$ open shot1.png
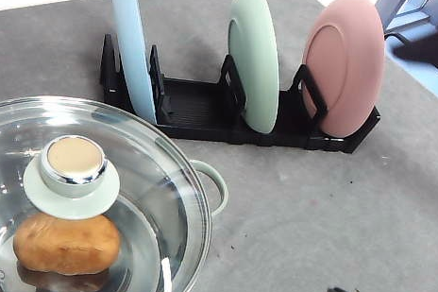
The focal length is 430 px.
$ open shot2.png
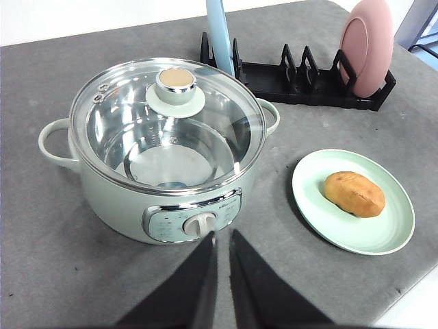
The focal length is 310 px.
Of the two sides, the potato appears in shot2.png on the right.
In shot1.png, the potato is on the left.
